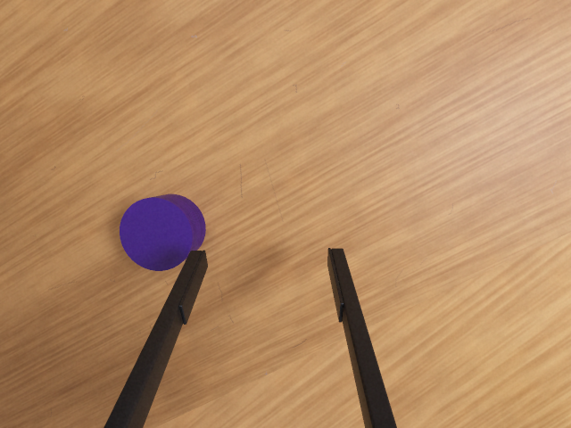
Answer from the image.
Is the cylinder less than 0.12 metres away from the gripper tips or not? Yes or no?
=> yes
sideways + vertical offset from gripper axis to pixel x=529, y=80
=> 0.132 metres right and 0.070 metres up
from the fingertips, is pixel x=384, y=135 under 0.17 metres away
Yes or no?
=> yes
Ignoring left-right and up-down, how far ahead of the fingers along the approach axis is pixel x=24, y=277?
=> around 0.037 metres
